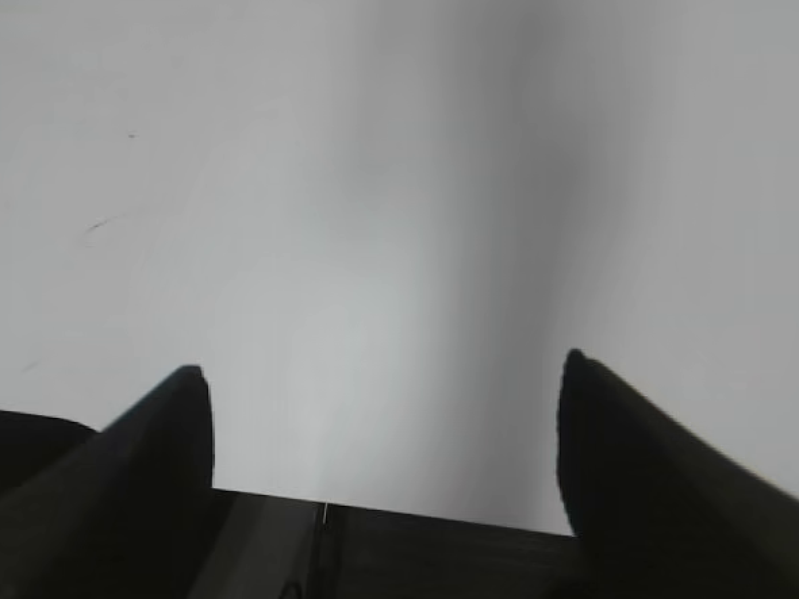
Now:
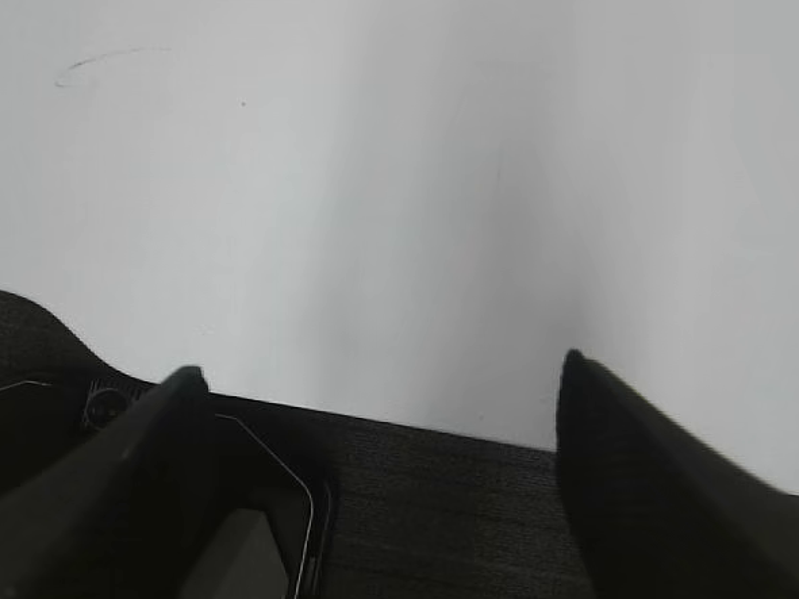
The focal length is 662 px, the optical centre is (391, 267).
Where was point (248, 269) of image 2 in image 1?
[262, 393]
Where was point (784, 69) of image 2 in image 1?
[724, 197]
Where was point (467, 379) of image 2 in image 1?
[443, 474]
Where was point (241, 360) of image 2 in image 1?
[262, 466]
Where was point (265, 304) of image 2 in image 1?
[278, 421]
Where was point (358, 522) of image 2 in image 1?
hidden
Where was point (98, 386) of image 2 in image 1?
hidden
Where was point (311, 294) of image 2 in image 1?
[314, 411]
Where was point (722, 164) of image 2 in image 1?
[662, 287]
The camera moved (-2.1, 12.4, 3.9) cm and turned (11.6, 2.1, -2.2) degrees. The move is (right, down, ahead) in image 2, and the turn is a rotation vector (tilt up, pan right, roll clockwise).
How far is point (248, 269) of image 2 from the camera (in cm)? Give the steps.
In image 1: (262, 393)
Lens distortion: small
Without the rotation = (262, 393) rotated by (-11.6, -2.1, 2.2) degrees = (220, 535)
Parallax in y = 535 - 269 = 266 px
Pixels from centre = 535 - 267 = 268 px
Depth = (focal length · move down - pixels from centre · move ahead) / parallax = (662 · 12.4 - 268 · 3.9) / 266 = (8208.8 - 1045.2) / 266 = 7163.6 / 266 = 26.9 cm
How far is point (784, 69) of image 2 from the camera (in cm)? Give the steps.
In image 1: (724, 197)
Lens distortion: small
Without the rotation = (724, 197) rotated by (-11.6, -2.1, 2.2) degrees = (694, 344)
Parallax in y = 344 - 69 = 275 px
Pixels from centre = 344 - 267 = 77 px
Depth = (focal length · move down - pixels from centre · move ahead) / parallax = (662 · 12.4 - 77 · 3.9) / 275 = (8208.8 - 300.3) / 275 = 7908.5 / 275 = 28.8 cm
